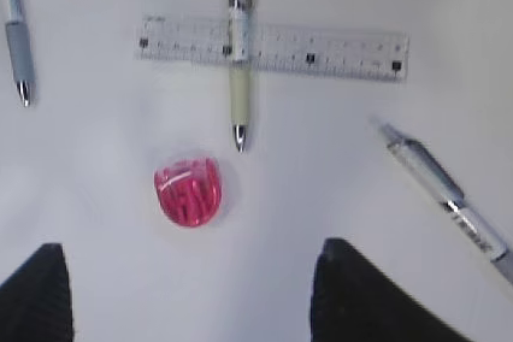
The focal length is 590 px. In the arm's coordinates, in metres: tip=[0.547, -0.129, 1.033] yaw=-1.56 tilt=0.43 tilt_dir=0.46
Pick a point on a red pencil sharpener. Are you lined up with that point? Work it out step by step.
Red pencil sharpener: pixel (188, 187)
Going straight down, the gripper lands at: (256, 157)
Offset right in the picture ≈ -0.039 m
Offset up in the picture ≈ -0.017 m
Picture right, in the arm's axes = (cos(yaw), sin(yaw)) = (cos(-1.56), sin(-1.56)) = (0.011, -1.000)
Picture up, in the arm's axes = (-sin(yaw), cos(yaw)) = (1.000, 0.011)
Move = offset right * picture right + offset up * picture up = -0.039 * (0.011, -1.000) + (-0.017) * (1.000, 0.011) = (-0.017, 0.039) m
Target = tip + move = (0.547, -0.129) + (-0.017, 0.039) = (0.530, -0.090) m
Length of the move = sqrt((-0.017)^2 + 0.039^2) = 0.043 m
Lined up (within 0.02 m)? 0.043 >= 0.02, so no
